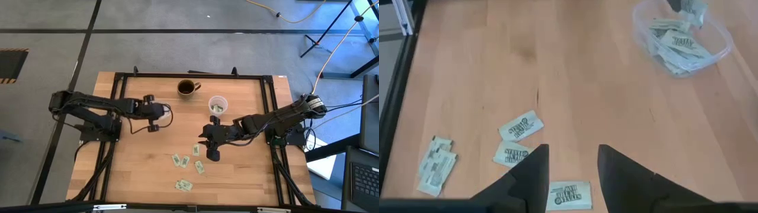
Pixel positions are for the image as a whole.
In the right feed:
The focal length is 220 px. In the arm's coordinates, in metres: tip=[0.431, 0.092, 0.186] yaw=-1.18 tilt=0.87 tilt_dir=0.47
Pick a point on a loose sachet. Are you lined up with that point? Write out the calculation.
Loose sachet: pixel (569, 196)
Going straight down, the gripper lands at: (571, 210)
Error right in the picture ≈ -0.002 m
Error up in the picture ≈ 0.016 m
Picture right, in the arm's axes = (cos(yaw), sin(yaw)) = (cos(-1.18), sin(-1.18)) = (0.381, -0.925)
Picture up, in the arm's axes = (-sin(yaw), cos(yaw)) = (0.925, 0.381)
Move = error right * picture right + error up * picture up = -0.002 * (0.381, -0.925) + 0.016 * (0.925, 0.381) = (0.014, 0.008) m
Goal = tip + move = (0.431, 0.092) + (0.014, 0.008) = (0.445, 0.100) m
Length of the move = sqrt(0.014^2 + 0.008^2) = 0.016 m
Lined up (within 0.02 m)? 0.016 < 0.02, so yes
